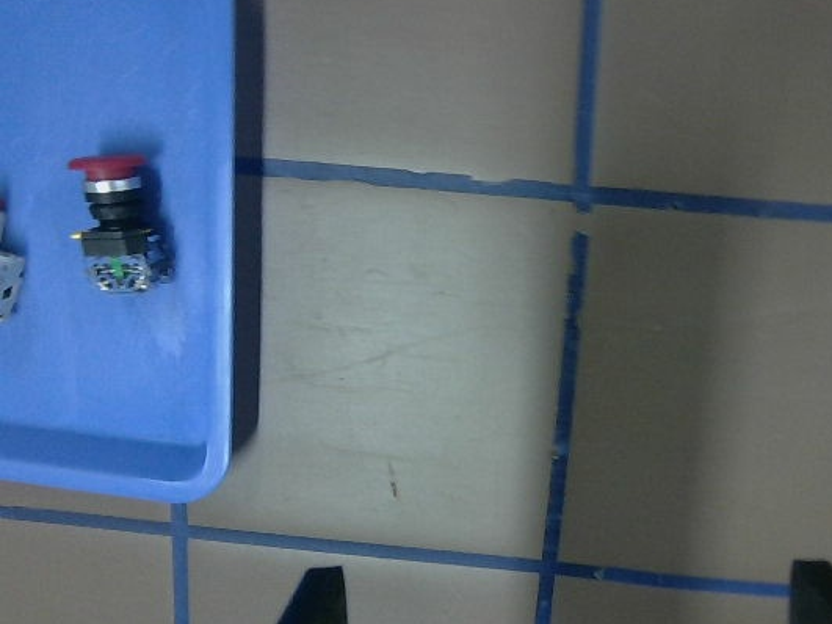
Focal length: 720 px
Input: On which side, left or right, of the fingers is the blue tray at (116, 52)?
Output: left
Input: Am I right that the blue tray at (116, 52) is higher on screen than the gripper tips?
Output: yes
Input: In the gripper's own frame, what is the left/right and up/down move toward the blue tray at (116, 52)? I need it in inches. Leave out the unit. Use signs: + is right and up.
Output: [-8.4, 6.7]
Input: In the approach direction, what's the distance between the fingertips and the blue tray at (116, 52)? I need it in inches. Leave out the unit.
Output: 9.0
